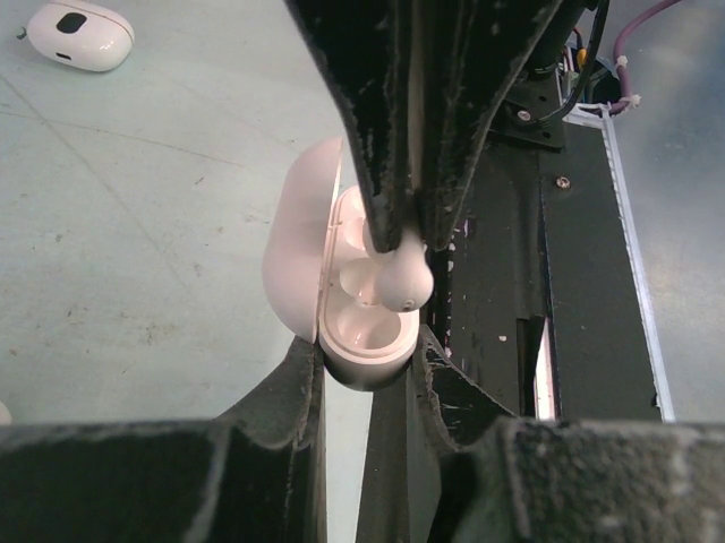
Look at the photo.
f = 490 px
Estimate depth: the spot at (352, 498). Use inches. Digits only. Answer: 8.1
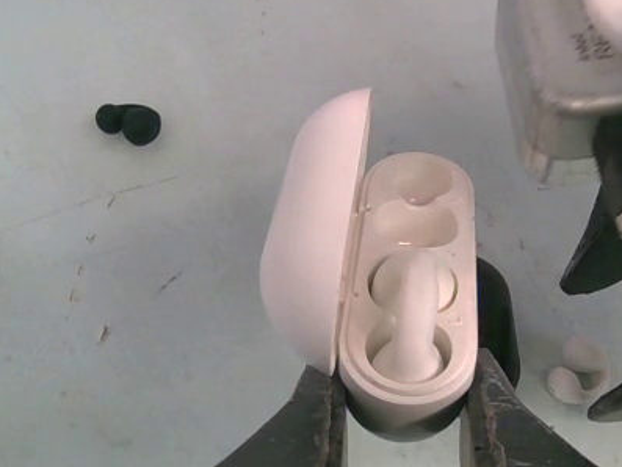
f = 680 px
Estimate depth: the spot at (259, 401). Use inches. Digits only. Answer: 9.7
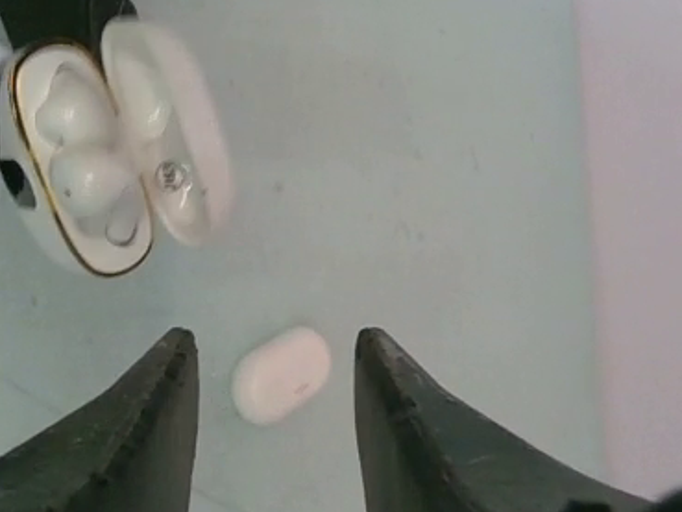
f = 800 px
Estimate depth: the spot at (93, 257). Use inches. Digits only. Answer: 6.8
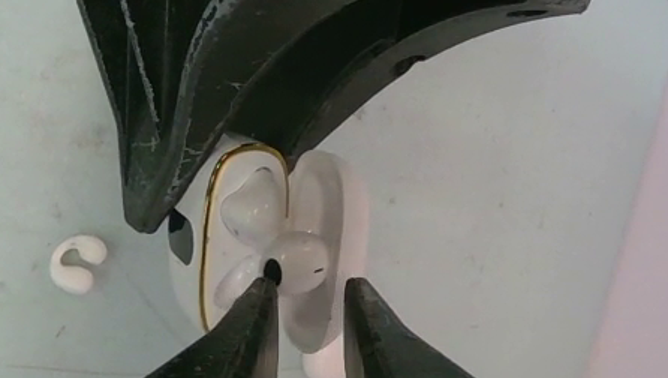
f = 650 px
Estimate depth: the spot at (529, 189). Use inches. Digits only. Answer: 22.3
